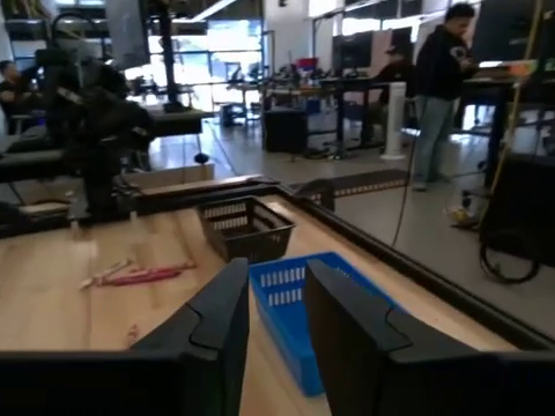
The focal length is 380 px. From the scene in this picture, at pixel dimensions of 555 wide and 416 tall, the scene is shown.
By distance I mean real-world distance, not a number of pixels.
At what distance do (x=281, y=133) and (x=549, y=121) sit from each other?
2.803 m

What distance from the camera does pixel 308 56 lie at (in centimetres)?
485.1

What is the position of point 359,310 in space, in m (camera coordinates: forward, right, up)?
(0.075, 0.016, -0.020)

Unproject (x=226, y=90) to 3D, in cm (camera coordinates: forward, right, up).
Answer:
(482.5, -67.0, 151.1)

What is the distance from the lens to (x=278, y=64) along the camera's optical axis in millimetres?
4813

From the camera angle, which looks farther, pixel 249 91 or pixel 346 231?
pixel 249 91

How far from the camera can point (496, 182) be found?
7.652 ft

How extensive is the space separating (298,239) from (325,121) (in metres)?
4.593

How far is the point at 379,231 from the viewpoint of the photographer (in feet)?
9.056

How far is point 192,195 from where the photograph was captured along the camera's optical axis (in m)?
0.794

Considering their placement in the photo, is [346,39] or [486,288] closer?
[486,288]

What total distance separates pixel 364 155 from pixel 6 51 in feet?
13.992

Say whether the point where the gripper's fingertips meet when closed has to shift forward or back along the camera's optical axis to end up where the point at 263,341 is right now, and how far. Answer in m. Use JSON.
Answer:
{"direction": "forward", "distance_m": 0.274}

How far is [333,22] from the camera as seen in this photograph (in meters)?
4.771

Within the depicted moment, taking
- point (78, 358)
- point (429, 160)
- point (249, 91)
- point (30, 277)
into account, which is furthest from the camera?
point (249, 91)

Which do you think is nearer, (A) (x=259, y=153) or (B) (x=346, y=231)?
(B) (x=346, y=231)

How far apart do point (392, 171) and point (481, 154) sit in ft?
2.704

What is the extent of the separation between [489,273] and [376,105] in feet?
10.077

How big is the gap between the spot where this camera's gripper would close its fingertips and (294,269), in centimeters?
33.0

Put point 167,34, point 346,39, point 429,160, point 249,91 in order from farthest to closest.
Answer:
point 249,91 > point 346,39 > point 429,160 > point 167,34

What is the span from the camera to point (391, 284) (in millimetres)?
488

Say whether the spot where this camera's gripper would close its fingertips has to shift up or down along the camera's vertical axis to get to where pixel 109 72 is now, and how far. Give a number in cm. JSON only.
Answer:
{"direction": "up", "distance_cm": 23.2}

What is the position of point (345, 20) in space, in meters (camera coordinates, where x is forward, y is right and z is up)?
(4.724, 0.821, 2.312)

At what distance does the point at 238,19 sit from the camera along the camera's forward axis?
15.066 feet

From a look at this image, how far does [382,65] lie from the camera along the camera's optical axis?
14.757 feet

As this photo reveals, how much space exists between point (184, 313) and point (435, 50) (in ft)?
11.377

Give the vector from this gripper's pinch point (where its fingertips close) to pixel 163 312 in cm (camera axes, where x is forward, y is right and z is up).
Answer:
(31.6, -13.3, -10.2)
